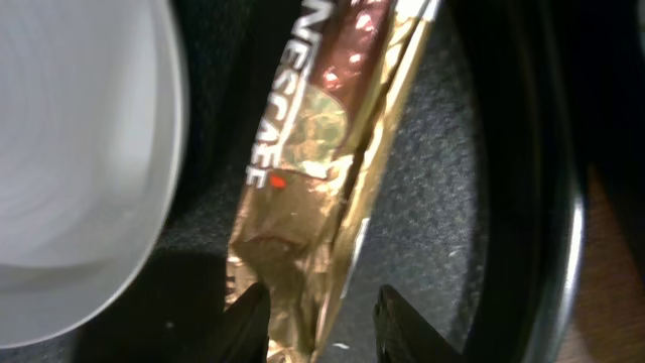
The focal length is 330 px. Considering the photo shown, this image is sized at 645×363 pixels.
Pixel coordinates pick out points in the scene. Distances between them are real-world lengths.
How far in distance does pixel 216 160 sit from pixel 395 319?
7.6 cm

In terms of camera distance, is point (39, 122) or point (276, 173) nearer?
point (276, 173)

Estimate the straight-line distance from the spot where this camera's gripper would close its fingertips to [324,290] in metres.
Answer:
0.005

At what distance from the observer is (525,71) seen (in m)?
0.08

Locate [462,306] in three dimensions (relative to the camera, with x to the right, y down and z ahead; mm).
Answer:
(50, 44, 115)

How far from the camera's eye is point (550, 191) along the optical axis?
88mm

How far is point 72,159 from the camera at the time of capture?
0.12 meters

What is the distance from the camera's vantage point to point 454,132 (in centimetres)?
10.1

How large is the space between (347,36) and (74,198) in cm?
11.6

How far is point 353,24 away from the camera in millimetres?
80

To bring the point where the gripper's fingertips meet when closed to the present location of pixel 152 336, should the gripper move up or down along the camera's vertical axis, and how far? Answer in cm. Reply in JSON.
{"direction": "down", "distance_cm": 3.0}

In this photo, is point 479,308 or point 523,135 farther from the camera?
point 479,308

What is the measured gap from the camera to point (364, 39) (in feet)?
0.27

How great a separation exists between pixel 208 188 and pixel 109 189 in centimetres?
3.8

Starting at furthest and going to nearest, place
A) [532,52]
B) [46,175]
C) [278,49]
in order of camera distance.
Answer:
[46,175]
[278,49]
[532,52]

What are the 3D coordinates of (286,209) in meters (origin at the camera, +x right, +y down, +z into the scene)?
(-0.009, 0.008, 0.094)

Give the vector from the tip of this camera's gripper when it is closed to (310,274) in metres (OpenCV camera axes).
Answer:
(-0.002, -0.007, 0.003)

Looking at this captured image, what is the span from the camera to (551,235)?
0.296 feet

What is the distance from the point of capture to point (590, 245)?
0.10 meters

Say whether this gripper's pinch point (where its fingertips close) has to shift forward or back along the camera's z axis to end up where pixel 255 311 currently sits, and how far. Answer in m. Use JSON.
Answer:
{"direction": "back", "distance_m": 0.017}

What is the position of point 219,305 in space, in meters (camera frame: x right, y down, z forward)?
(-0.039, 0.048, 0.127)

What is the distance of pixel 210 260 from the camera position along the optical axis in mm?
122

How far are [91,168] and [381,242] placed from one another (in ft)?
0.35

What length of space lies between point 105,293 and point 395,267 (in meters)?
0.10

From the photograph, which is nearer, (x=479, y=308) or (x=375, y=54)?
(x=375, y=54)

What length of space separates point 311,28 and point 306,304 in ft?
0.26

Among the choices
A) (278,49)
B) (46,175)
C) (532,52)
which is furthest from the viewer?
(46,175)
